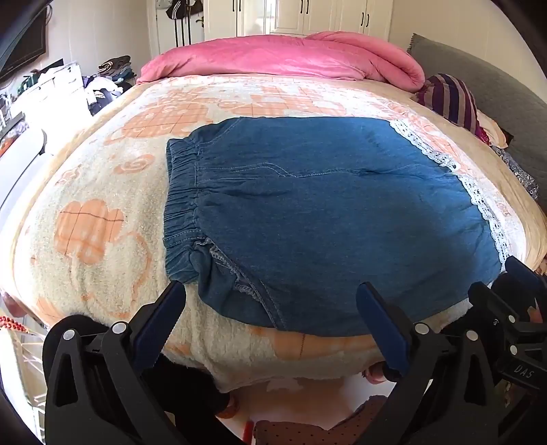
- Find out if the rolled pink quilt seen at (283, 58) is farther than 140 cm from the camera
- nope
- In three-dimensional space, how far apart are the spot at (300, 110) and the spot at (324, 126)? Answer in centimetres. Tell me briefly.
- Somewhere around 10.3 cm.
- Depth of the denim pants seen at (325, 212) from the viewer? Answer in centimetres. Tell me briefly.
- Roughly 20.2 cm from the viewpoint.
